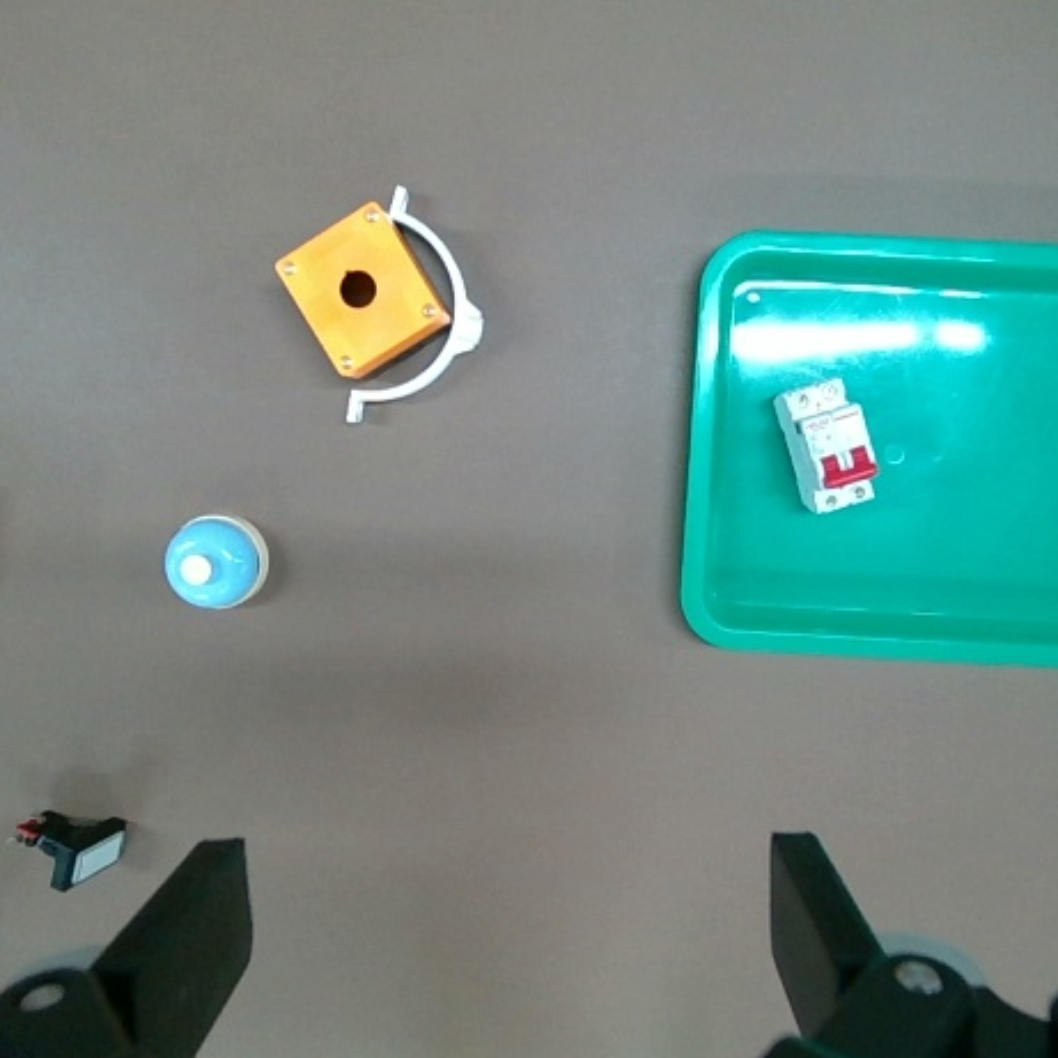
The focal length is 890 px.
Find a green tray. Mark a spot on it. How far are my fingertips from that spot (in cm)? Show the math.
Where the fingertips would meet: at (509, 852), depth ≈ 16.4 cm
Green tray: at (1038, 386), depth ≈ 57.3 cm
Ahead = object depth - fingertip depth = 57.3 - 16.4 = 40.9 cm
Right of the fingertips ≈ 31.6 cm
Down from the fingertips ≈ -15.2 cm
Distance = √(ahead² + right² + down²) = √(40.9² + 31.6² + (-15.2)²) = 53.9 cm
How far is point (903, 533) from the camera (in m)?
0.59
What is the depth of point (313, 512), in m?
0.60
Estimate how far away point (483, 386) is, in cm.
58.6
